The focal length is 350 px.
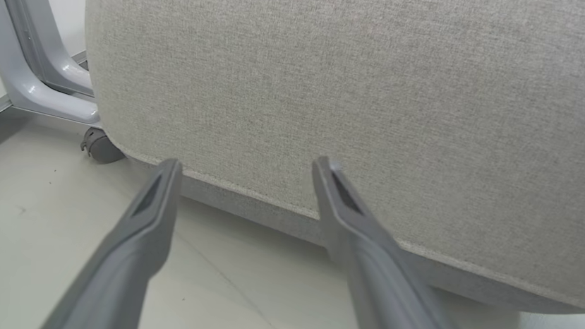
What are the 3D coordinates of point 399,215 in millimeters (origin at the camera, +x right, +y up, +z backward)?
(87, -41, -296)

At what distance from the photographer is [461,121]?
23.3 centimetres

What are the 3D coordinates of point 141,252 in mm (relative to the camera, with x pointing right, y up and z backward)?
(-34, -20, -77)

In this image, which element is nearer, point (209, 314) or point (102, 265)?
point (102, 265)

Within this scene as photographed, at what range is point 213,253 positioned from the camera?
1.397 ft

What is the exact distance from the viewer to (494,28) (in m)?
0.207

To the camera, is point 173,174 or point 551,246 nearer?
point 173,174

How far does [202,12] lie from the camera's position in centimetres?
24.2

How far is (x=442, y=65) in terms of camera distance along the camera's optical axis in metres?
0.219

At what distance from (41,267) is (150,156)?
0.640 feet

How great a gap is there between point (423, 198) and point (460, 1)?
14.0 cm

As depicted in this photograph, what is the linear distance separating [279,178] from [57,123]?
0.470 meters

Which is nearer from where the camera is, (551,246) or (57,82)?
(551,246)

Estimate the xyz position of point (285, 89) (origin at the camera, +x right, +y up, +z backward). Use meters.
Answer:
(-0.005, 0.056, -0.255)

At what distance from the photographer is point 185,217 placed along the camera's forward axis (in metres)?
0.455

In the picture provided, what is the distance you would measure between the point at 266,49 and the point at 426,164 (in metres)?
0.141

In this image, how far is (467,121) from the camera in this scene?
232mm

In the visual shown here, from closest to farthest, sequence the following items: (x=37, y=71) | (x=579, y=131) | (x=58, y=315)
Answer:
(x=58, y=315), (x=579, y=131), (x=37, y=71)

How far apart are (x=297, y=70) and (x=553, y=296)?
27.7 centimetres

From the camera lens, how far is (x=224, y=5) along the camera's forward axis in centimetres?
23.7

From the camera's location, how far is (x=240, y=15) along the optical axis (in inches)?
9.29

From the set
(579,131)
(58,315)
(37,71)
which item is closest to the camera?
(58,315)

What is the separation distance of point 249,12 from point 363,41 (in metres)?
0.081
